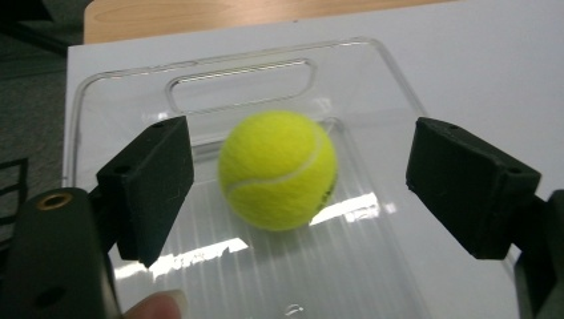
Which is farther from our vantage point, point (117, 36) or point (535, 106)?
point (117, 36)

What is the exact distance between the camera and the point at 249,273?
0.555 ft

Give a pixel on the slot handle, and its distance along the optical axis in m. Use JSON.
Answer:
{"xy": [241, 84], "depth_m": 0.238}

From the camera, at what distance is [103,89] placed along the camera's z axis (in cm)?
14.3

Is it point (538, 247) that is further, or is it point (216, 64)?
point (216, 64)

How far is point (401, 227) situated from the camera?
0.189 metres

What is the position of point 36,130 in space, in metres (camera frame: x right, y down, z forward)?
(-0.808, -0.095, 0.943)

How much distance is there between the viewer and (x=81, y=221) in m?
0.062

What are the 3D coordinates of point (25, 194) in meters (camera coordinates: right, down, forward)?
(-0.752, 0.103, 0.841)

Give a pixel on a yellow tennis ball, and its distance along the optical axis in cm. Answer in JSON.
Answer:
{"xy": [278, 170], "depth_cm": 13.4}

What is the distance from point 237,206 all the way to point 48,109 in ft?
3.812

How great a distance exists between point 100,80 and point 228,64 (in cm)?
6.2

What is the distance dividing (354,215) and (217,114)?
123 millimetres

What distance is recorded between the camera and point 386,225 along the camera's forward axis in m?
0.188

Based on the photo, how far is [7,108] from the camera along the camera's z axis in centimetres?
97.0

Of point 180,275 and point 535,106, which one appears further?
point 535,106

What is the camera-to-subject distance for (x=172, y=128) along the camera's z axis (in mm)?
92

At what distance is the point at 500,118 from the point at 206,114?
244 mm

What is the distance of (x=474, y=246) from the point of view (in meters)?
0.079
